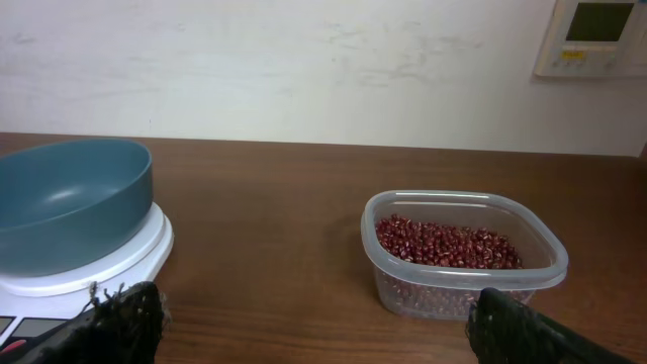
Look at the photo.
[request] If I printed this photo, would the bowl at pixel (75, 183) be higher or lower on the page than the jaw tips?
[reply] higher
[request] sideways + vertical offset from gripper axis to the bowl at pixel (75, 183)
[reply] 27.5 cm to the left and 8.1 cm down
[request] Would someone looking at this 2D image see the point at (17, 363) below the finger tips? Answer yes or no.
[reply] yes
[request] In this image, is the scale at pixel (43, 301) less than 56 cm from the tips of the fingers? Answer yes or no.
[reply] yes
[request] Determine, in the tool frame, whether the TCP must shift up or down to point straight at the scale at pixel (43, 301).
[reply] down
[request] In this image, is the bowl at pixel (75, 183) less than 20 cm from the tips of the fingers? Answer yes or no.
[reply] no
